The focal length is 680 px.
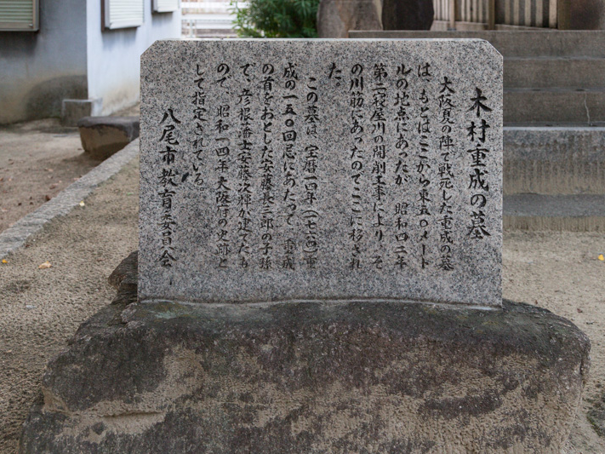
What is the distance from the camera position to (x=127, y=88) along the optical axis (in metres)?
11.2

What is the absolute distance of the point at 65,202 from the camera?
528 cm

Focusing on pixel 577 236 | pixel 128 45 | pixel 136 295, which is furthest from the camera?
pixel 128 45

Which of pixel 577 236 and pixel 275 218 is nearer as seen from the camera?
pixel 275 218

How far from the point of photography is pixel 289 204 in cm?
253

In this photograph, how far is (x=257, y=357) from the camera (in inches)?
91.0

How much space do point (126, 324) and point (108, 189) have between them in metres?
3.55

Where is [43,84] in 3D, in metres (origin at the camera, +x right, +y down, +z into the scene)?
(-3.55, -1.95, 9.40)

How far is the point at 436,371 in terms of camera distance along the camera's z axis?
7.52 feet

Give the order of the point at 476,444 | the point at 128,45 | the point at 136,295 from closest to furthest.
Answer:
1. the point at 476,444
2. the point at 136,295
3. the point at 128,45

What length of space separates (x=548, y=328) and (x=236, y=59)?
1.48 metres

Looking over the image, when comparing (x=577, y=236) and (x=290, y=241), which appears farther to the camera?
(x=577, y=236)

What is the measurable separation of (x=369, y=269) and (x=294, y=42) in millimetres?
883

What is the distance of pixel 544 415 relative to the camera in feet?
7.49

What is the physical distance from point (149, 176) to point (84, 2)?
7.40 m

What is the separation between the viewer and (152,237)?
2551 millimetres

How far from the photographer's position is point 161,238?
8.36 feet

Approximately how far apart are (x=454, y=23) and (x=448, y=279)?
800 centimetres

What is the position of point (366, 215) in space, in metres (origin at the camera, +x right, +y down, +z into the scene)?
(0.24, -0.04, 2.52)

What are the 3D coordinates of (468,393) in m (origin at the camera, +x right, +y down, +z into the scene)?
(0.56, 0.56, 2.29)

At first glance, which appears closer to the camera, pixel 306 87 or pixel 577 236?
pixel 306 87

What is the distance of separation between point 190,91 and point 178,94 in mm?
45

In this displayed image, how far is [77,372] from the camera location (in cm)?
229
